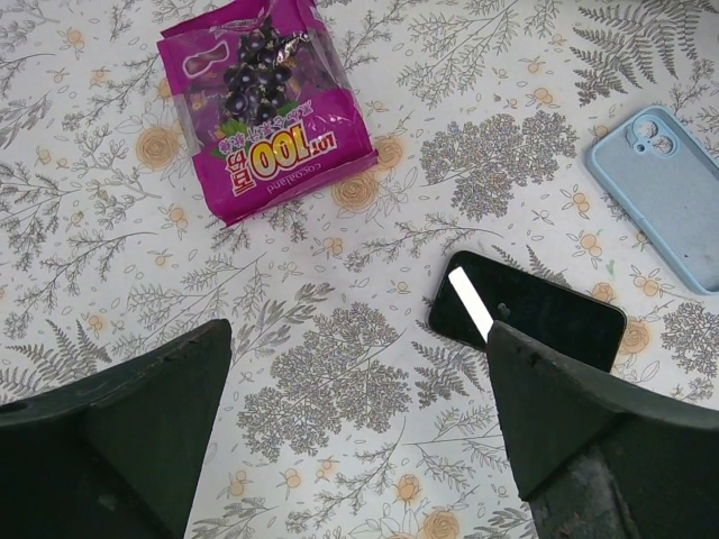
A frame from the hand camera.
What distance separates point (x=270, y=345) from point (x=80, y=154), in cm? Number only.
24.8
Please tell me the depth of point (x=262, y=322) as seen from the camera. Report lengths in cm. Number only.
36.8
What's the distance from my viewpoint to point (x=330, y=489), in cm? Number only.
35.1
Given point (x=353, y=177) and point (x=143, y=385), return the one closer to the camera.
point (x=143, y=385)
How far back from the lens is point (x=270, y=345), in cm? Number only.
36.5
